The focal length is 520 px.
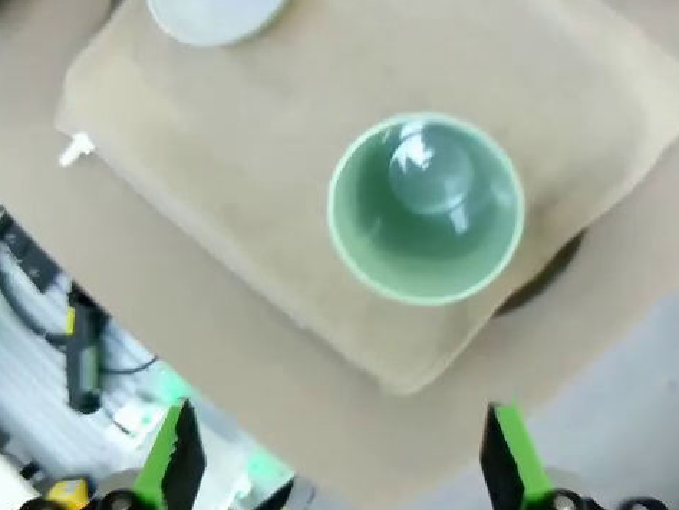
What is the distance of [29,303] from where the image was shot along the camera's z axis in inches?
26.95

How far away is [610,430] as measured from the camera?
4.425 feet

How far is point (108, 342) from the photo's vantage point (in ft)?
2.208

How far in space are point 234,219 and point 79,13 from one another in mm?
251

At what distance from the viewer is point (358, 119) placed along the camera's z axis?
0.377 meters

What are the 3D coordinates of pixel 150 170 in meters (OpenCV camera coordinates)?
(-0.155, -0.071, 0.405)

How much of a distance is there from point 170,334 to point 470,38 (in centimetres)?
36.6

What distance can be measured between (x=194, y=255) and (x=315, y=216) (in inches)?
4.71

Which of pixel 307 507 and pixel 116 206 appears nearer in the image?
pixel 116 206

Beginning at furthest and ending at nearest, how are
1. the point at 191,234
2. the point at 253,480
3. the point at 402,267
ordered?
the point at 253,480, the point at 191,234, the point at 402,267

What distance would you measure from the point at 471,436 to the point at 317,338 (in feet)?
0.545

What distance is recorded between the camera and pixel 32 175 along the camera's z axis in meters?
0.457

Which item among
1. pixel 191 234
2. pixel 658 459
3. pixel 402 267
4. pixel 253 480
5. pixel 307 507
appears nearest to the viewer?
pixel 402 267

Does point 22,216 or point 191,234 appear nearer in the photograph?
point 191,234

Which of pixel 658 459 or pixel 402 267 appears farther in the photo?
pixel 658 459

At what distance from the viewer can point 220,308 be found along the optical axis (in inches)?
17.84

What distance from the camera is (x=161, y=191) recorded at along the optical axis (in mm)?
412

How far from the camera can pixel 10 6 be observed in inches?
16.30

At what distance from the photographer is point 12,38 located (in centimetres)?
42.3

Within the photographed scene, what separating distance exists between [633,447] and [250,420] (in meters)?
1.391

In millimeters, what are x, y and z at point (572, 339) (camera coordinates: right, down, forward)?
(193, 68, 398)

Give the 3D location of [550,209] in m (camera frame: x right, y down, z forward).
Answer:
(0.156, -0.035, 0.362)

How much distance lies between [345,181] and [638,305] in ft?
0.945
